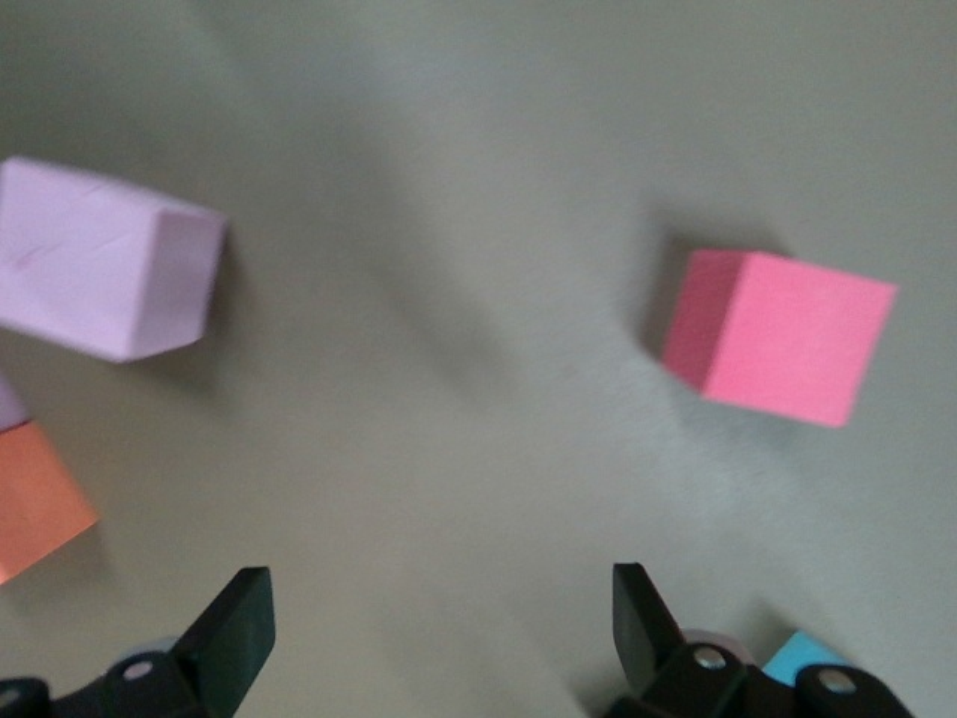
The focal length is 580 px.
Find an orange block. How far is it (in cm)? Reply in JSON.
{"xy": [45, 509], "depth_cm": 28.0}
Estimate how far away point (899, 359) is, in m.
0.285
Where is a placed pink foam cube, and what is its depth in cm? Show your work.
Position in the image: (772, 332)
Opposite edges: (677, 311), (870, 358)
Size in the image = sqrt((870 - 677)^2 + (358 - 311)^2) = 199 px
Real size: about 8.1 cm
Distance from the camera = focal length * real size / size in the image = 580 * 8.1 / 199 = 23.6 cm
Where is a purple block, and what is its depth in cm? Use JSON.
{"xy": [15, 415], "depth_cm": 28.7}
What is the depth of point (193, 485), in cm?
30.3
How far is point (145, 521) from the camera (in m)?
0.307
